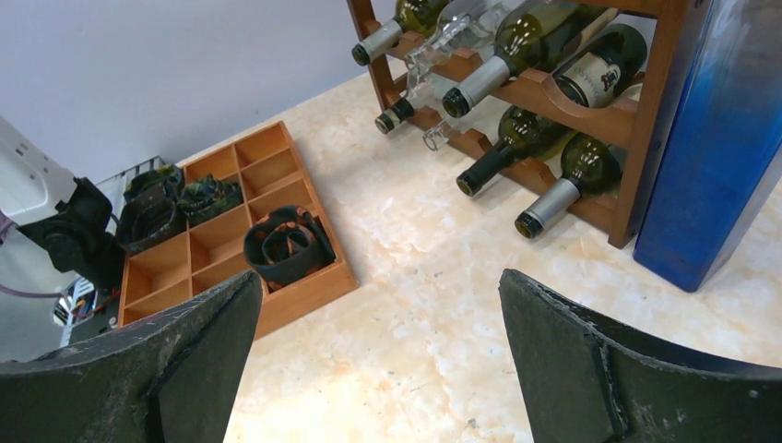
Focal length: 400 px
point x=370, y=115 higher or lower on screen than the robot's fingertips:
higher
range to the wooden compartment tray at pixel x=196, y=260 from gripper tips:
42.7 cm
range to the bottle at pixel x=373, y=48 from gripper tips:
44.8 cm
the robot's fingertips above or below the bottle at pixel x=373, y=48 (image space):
below
